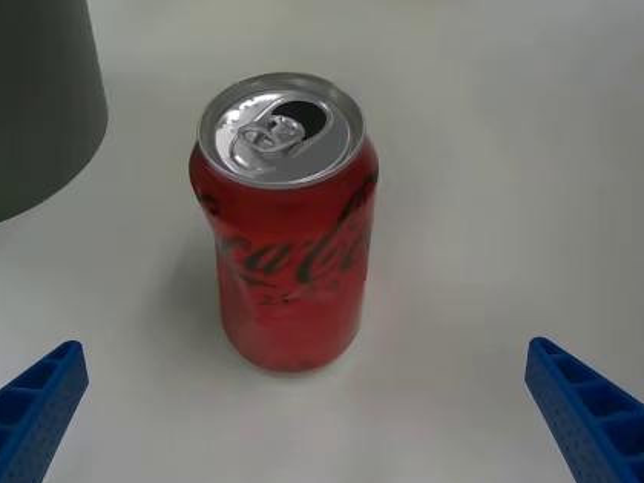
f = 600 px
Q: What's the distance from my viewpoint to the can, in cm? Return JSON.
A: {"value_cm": 18.6}
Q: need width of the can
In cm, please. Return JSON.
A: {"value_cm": 5.5}
